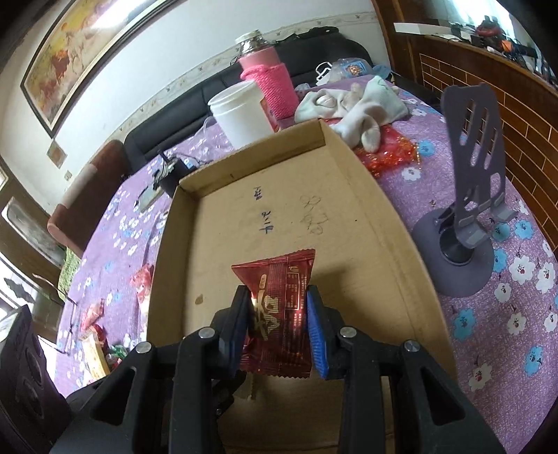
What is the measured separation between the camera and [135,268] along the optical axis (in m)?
0.27

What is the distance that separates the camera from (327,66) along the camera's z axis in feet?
3.10

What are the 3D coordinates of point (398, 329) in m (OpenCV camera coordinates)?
(0.080, 0.062, 0.116)

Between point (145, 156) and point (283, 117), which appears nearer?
point (283, 117)

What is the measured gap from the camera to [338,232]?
174mm

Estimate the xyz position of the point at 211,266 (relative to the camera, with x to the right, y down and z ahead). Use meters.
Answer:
(-0.066, 0.032, 0.209)

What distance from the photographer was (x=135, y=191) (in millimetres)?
506

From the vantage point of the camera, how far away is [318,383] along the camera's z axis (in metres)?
0.12

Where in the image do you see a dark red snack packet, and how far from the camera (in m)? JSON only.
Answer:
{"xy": [279, 314], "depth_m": 0.109}

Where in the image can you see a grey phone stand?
[471, 195]

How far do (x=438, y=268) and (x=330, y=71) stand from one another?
107.9 cm

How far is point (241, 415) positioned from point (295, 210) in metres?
0.19

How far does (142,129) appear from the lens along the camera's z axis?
1238 mm

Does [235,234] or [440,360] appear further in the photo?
[235,234]

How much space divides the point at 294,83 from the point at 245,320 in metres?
1.37

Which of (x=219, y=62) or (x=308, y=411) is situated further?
(x=219, y=62)

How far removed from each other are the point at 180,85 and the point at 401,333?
1767 millimetres

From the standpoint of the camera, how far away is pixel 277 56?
0.29 metres

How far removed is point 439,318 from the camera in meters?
0.08
